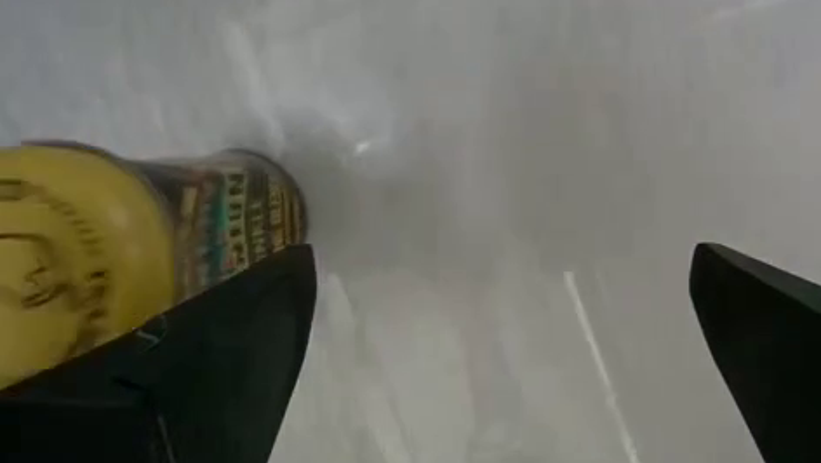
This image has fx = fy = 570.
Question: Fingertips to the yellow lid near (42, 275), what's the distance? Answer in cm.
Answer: 8.3 cm

